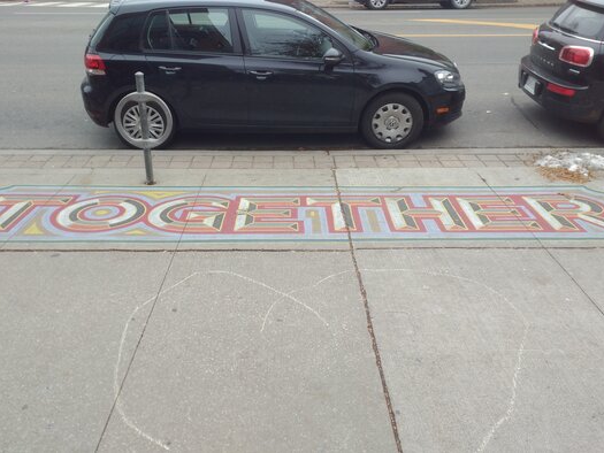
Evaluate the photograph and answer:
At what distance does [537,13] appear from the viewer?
1999 centimetres

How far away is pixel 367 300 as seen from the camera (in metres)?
4.04

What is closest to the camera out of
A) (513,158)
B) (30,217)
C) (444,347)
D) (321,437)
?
(321,437)

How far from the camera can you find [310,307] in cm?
396

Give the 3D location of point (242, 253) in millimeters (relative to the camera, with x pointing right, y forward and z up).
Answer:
(-446, 4633, -201)

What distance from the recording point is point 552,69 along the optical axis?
7436mm

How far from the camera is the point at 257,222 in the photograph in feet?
17.0

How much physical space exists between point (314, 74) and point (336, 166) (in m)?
1.08

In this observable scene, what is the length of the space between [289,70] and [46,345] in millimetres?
4269

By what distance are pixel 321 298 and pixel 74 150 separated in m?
4.47

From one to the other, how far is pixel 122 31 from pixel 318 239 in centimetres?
368

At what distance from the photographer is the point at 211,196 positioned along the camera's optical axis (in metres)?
5.74

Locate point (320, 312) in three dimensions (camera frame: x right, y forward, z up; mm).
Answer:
(115, 3911, -537)

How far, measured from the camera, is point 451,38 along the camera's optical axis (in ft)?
46.5

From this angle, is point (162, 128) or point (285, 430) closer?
point (285, 430)

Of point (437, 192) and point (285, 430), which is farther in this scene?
point (437, 192)

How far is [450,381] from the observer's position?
331 centimetres

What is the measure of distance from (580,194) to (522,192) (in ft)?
1.72

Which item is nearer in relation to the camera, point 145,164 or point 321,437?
point 321,437

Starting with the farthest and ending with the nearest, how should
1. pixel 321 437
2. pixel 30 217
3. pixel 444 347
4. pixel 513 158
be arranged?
pixel 513 158, pixel 30 217, pixel 444 347, pixel 321 437

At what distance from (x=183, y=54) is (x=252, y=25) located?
829 millimetres

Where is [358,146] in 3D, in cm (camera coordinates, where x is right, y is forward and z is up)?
(67, 742, 95)

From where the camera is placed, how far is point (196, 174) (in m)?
6.31
